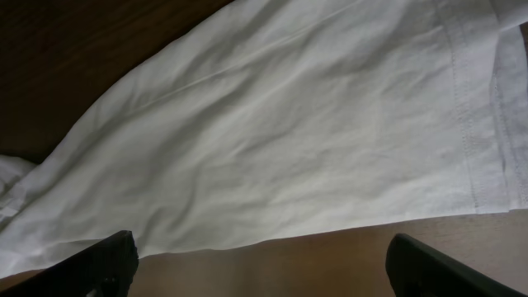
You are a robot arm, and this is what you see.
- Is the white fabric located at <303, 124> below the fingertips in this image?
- No.
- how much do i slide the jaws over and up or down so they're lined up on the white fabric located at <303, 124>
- Right by 1.2 in; up by 0.2 in.
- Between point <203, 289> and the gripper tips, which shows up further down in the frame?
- Point <203, 289>.
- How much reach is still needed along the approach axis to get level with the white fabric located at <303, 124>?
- 4.4 in.
